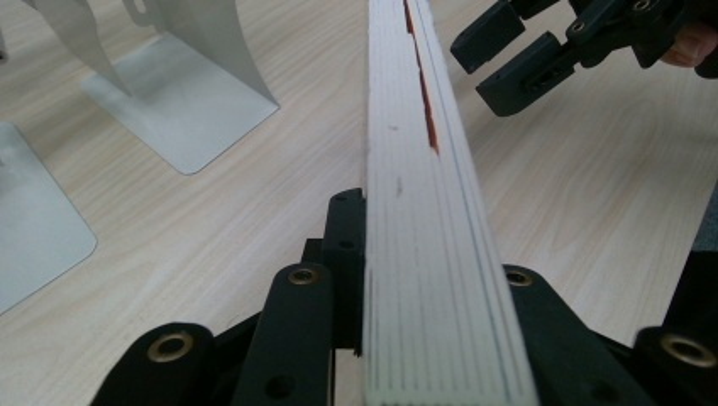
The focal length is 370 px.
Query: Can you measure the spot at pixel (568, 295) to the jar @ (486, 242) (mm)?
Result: jar not found
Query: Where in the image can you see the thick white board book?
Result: (419, 210)
